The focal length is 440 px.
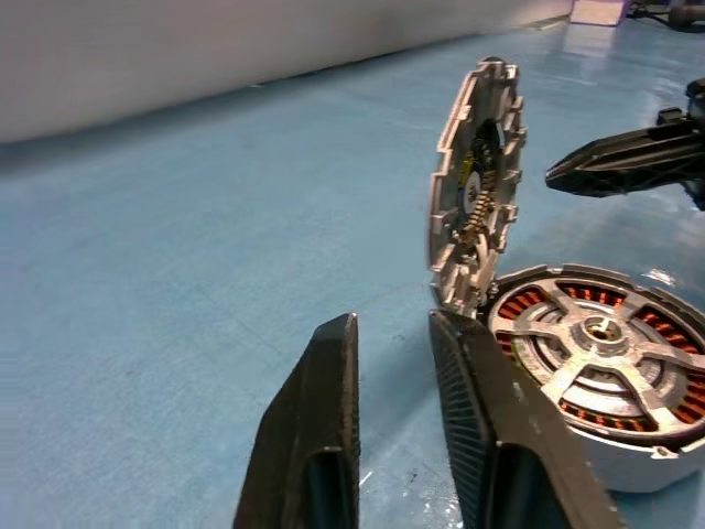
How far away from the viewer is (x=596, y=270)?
0.197 meters

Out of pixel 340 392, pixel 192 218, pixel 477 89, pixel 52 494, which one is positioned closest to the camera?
pixel 340 392

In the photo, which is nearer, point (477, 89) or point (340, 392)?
point (340, 392)

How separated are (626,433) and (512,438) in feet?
0.345

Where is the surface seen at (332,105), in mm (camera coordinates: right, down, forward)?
(-26, -211, 543)

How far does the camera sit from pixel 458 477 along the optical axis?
77mm

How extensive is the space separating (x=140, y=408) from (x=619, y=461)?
0.644 feet

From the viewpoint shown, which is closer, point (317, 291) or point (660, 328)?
point (660, 328)

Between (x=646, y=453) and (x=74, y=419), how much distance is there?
0.229 m

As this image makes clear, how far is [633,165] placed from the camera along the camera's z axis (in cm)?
22.6

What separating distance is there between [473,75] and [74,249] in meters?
0.290

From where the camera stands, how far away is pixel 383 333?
0.235m

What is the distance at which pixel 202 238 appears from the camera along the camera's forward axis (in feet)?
1.013

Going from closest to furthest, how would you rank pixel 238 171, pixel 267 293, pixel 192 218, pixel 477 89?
pixel 477 89 < pixel 267 293 < pixel 192 218 < pixel 238 171

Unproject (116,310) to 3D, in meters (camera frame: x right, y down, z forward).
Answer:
(-0.139, 0.022, 0.252)

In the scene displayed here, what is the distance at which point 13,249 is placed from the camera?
0.299 metres

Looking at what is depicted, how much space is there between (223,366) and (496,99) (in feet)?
0.568

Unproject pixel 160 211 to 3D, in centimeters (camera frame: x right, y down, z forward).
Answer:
(-15.2, -4.8, 34.0)

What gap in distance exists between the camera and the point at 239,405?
202mm

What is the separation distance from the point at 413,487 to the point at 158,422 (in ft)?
0.381

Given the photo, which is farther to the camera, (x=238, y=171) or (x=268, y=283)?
(x=238, y=171)

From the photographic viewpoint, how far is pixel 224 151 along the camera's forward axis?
1.412 ft

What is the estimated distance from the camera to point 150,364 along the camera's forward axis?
0.221 m
